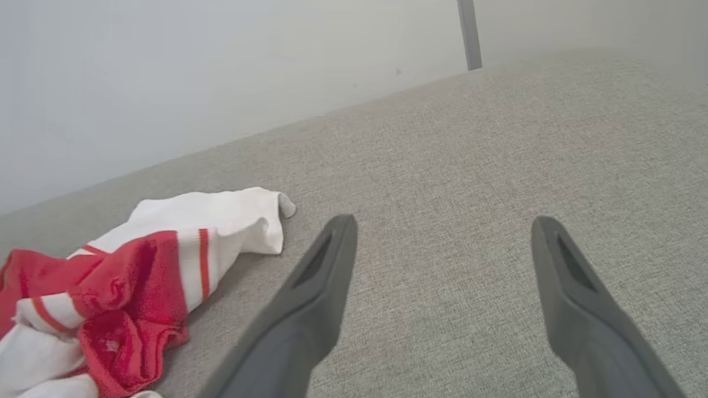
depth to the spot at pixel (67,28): 544 mm
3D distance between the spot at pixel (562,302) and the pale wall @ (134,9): 588 mm
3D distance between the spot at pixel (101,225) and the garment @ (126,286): 146 mm
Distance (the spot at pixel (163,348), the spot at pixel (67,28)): 467 mm
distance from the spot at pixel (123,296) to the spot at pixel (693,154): 318 mm
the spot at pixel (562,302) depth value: 79 mm
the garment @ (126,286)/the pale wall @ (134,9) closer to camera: The garment
